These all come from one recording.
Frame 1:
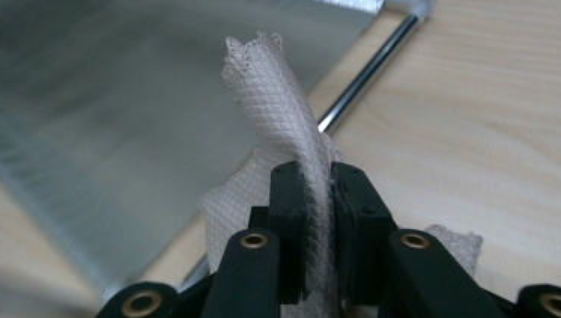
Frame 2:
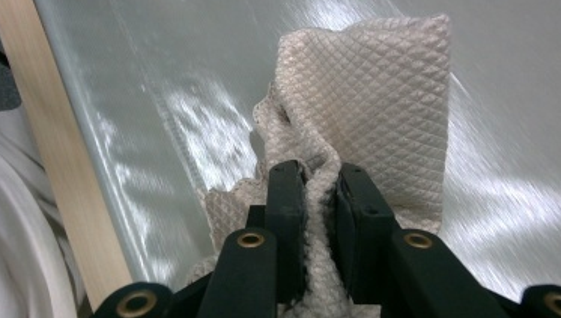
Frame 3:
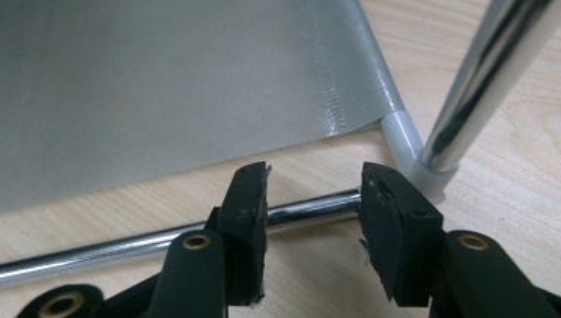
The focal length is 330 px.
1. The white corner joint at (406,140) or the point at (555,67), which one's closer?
The white corner joint at (406,140)
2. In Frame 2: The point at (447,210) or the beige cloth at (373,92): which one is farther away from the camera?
The point at (447,210)
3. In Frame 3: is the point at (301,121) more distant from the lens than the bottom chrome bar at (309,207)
Yes
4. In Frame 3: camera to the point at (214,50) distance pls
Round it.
17 centimeters
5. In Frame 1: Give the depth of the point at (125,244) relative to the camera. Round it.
17 centimeters
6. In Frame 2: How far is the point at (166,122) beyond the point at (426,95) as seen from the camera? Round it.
20 centimeters
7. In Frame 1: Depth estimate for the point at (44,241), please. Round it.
18 centimeters
